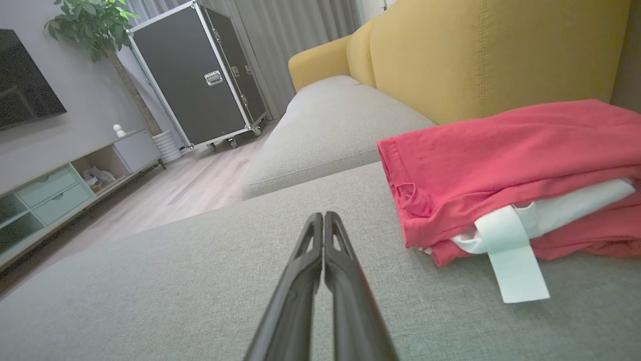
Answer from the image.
For the tag @ (x=499, y=226) versus the yellow backrest @ (x=477, y=58) in the camera frame, the vertical direction is down.
The answer for where the red garment @ (x=470, y=167) is vertically in the image relative to the tag @ (x=499, y=226) is up.
toward the yellow backrest @ (x=477, y=58), the camera-relative depth direction for the red garment @ (x=470, y=167): farther
Relative to the yellow backrest @ (x=477, y=58), the tag @ (x=499, y=226) in camera depth is closer.
to get centred horizontally in the frame, the yellow backrest @ (x=477, y=58) needs to go left.
